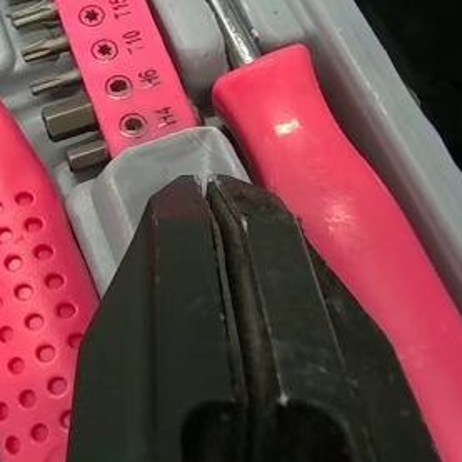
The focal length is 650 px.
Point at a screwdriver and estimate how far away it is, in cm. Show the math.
Location: (271, 102)
Endpoints: (263, 184), (345, 136)
Span in the image = √((345 − 263)² + (184 − 136)²) = 95 px
Actual span ≈ 1.5 cm
Distance = focal length × actual span ÷ span in the image = 650 × 1.5 ÷ 95 = 10.3 cm
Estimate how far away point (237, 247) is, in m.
0.075
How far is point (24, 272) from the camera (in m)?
0.093
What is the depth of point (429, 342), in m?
0.089
